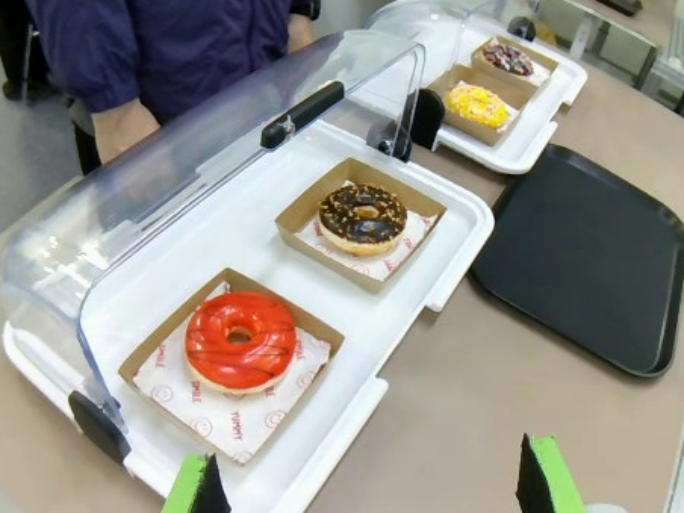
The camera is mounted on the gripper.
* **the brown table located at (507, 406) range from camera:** 47.4 centimetres
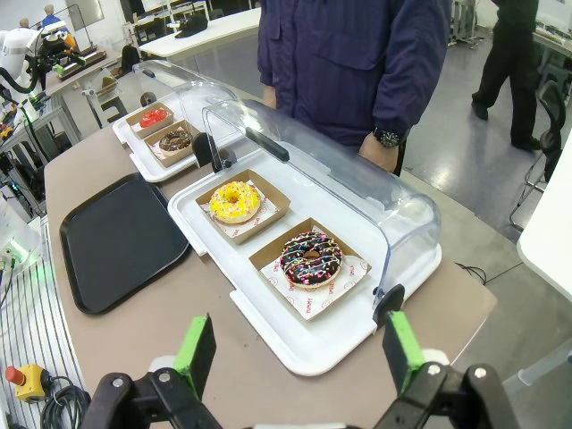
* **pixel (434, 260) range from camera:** 43.7 centimetres
